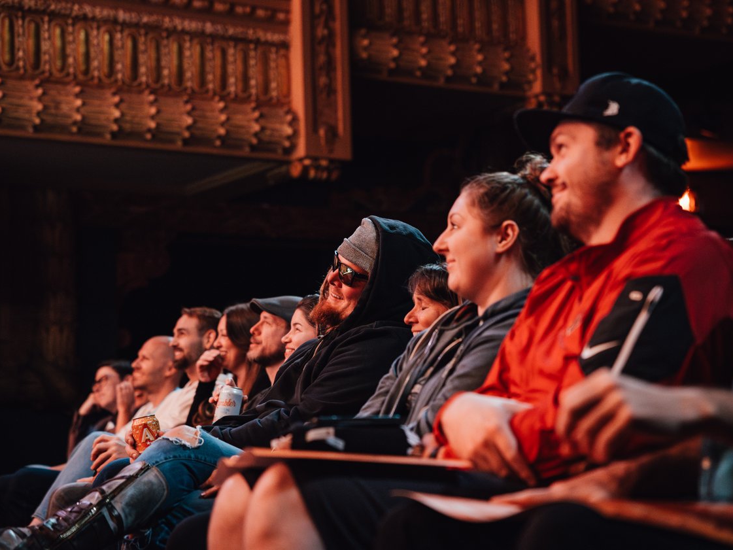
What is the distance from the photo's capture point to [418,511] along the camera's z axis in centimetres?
157

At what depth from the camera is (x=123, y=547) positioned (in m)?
3.28

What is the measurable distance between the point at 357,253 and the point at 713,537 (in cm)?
224

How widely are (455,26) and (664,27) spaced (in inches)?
58.6

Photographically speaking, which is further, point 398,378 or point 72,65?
point 72,65

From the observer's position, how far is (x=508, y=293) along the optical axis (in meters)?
2.38

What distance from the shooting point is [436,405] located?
216 centimetres

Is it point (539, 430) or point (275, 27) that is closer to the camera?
point (539, 430)

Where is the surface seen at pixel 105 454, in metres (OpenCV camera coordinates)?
(-0.97, 0.66, 3.75)

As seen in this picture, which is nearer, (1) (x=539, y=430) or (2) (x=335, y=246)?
(1) (x=539, y=430)

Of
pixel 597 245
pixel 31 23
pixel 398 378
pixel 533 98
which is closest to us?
pixel 597 245

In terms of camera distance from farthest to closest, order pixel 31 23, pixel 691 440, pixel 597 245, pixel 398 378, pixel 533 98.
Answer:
1. pixel 533 98
2. pixel 31 23
3. pixel 398 378
4. pixel 597 245
5. pixel 691 440

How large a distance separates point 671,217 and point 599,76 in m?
0.34

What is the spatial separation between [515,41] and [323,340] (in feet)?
13.0

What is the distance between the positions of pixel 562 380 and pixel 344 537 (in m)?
0.48

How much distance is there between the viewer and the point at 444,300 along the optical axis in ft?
10.2

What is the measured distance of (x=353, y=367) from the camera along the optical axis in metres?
3.09

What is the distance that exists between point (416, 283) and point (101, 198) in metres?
4.42

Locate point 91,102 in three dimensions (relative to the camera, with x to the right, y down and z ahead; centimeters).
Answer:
(-155, -97, 571)

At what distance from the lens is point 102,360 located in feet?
23.4

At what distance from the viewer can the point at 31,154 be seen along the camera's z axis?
6.13 meters

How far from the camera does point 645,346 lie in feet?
5.23

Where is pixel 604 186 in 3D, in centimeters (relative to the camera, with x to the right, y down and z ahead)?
(46, -17, 194)
